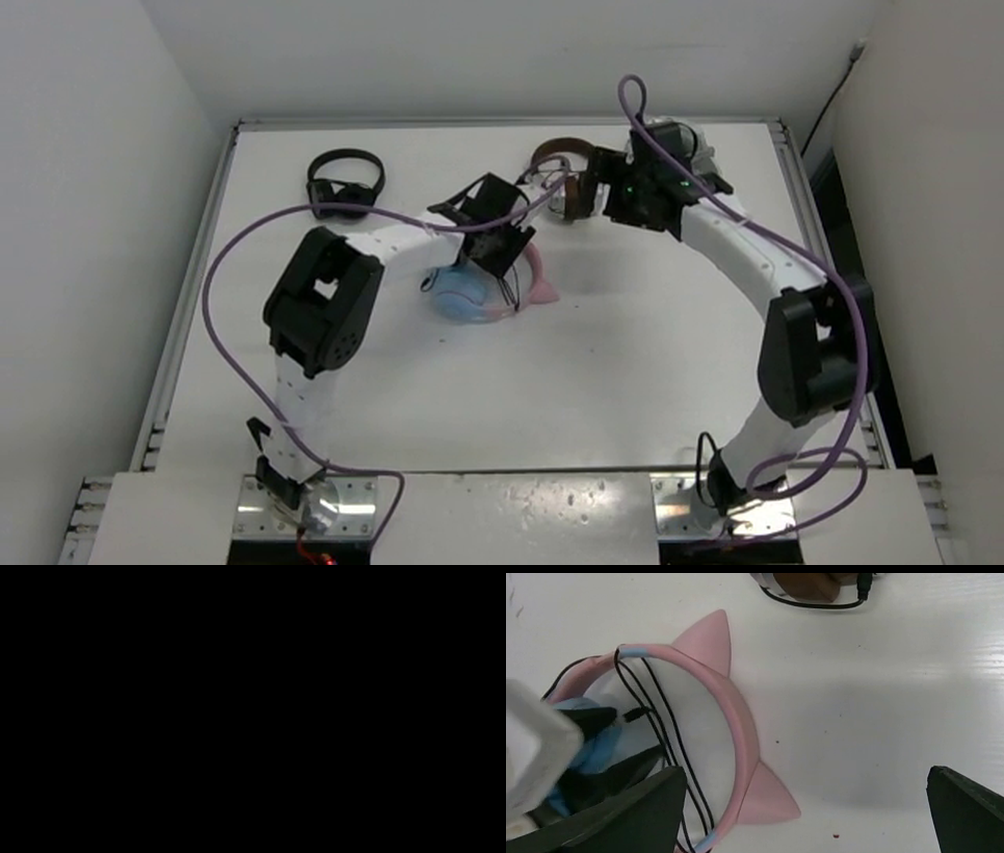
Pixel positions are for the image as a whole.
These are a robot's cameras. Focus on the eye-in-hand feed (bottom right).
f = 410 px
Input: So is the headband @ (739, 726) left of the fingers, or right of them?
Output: left
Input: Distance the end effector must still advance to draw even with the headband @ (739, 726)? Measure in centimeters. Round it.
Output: 11 cm
